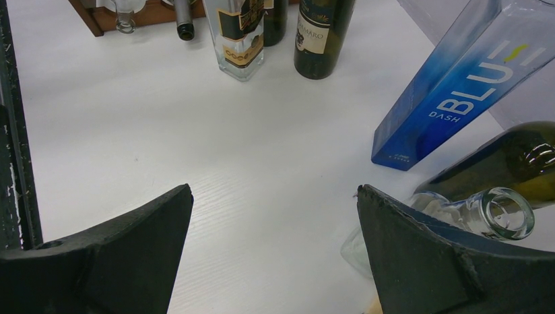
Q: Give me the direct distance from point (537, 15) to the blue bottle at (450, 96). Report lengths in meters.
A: ~0.089 m
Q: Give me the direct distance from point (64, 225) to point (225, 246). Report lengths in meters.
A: ~0.222 m
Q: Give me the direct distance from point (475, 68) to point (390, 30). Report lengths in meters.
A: ~0.359 m
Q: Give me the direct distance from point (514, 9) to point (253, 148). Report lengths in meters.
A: ~0.331 m
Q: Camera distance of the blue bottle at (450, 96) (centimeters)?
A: 27.3 cm or so.
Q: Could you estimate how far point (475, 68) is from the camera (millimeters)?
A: It's about 237 mm away.
